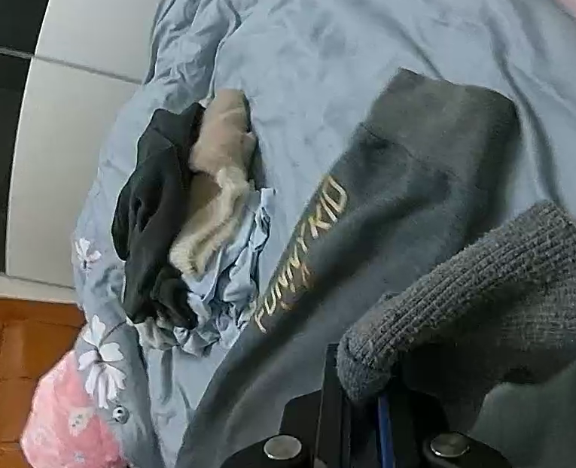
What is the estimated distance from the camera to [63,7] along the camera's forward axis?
1.353 m

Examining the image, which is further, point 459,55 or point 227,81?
point 227,81

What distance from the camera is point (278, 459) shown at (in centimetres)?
7.6

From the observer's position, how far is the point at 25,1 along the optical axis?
1.289 meters

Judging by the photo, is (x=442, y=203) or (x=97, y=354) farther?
(x=97, y=354)

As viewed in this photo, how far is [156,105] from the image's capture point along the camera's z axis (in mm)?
846

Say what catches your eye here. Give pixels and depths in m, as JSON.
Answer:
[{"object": "wooden headboard", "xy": [4, 436], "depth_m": 1.260}]

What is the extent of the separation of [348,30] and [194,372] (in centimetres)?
52.7

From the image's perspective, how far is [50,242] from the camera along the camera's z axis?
1.923 m

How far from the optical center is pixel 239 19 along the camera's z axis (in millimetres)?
731

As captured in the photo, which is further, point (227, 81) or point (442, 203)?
point (227, 81)

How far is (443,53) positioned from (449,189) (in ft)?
0.347

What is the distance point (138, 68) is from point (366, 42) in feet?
4.783

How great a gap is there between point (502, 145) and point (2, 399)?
175.1cm

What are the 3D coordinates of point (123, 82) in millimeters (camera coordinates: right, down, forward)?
(-632, -560, 1598)

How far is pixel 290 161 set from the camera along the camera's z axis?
45.5 cm

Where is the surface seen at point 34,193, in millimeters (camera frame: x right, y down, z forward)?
(-1089, -168, 1755)

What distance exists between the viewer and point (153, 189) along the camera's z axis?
0.539 m
